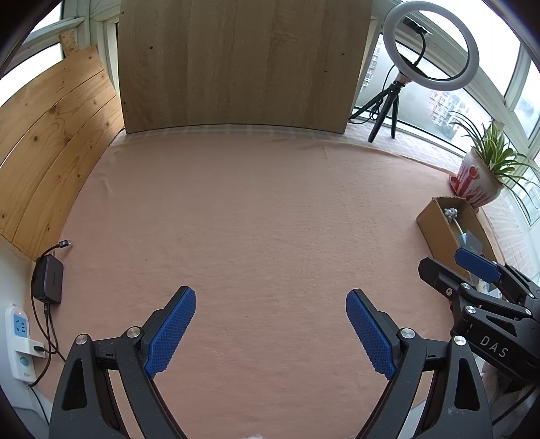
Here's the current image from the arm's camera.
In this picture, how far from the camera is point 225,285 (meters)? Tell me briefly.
The distance from the camera to point 225,285 is 0.231 meters.
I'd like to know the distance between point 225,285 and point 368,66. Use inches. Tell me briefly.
The 3D distance between point 225,285 and point 368,66 comes to 24.2 inches.
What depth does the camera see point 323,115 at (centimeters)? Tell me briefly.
The depth of point 323,115 is 42.9 centimeters.
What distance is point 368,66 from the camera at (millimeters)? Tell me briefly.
Point 368,66 appears at a camera distance of 387 millimeters.
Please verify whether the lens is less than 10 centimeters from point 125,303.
no
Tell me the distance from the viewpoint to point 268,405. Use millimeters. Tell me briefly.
In camera coordinates, point 268,405 has a depth of 161 millimeters.
